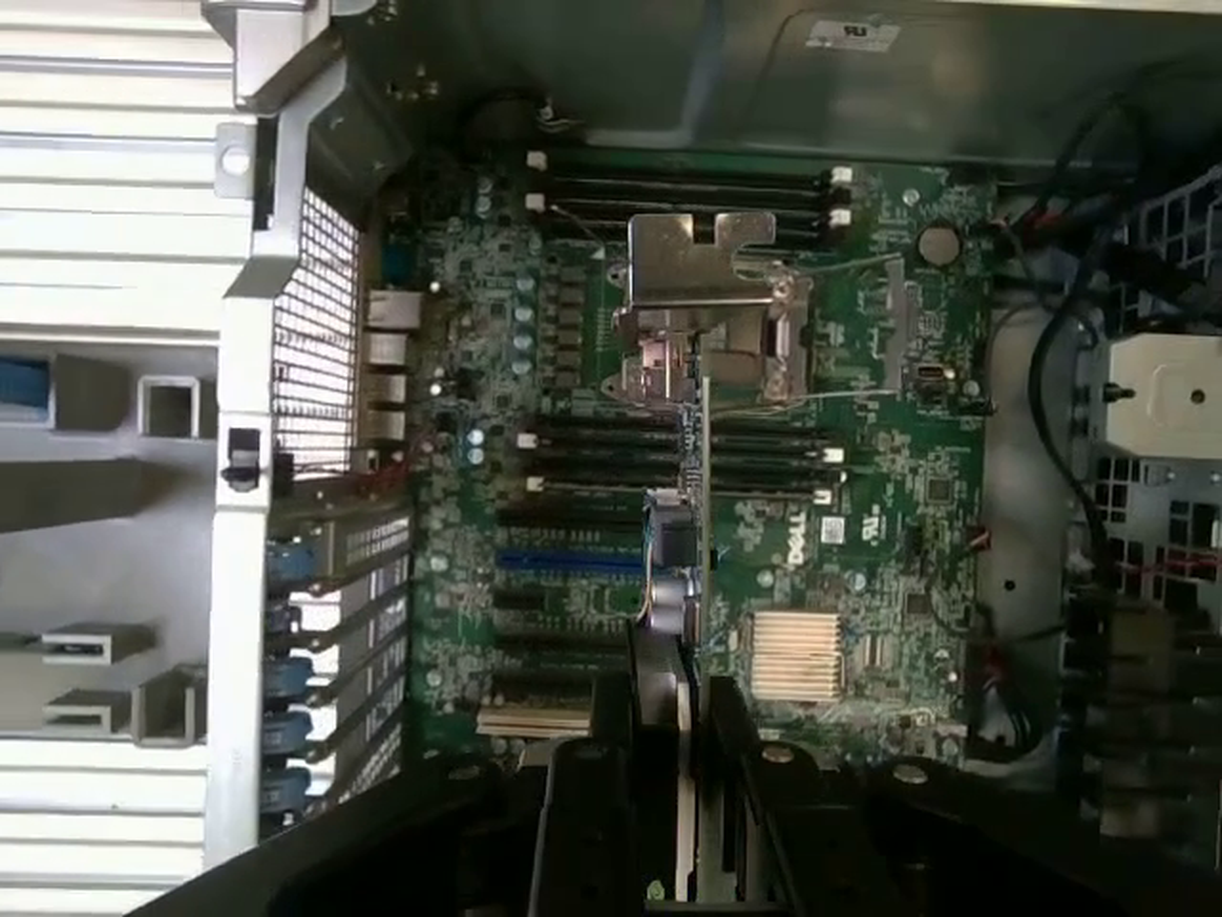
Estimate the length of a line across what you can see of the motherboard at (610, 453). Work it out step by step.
Physical span ≈ 28.6 cm
Opposite edges: (408, 452), (983, 456)
Span in the image = √((983 − 408)² + (456 − 452)²) = 575 px
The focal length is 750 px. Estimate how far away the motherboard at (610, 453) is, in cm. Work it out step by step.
Distance = focal length × physical span ÷ span in the image = 750 × 28.6 ÷ 575 = 37.3 cm
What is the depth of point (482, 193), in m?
0.371
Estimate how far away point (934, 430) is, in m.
0.374
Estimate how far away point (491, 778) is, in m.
0.098
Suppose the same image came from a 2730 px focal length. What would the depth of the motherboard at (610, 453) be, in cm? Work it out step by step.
Distance = focal length × physical span ÷ span in the image = 2730 × 28.6 ÷ 575 = 135.8 cm
